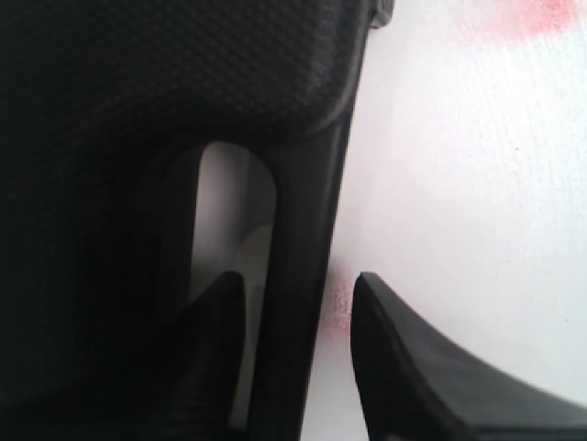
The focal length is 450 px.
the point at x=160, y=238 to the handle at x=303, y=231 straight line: 3.3 centimeters
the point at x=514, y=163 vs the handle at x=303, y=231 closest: The handle at x=303, y=231
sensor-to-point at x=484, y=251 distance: 13.7 centimeters
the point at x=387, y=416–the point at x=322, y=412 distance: 7.9 centimeters
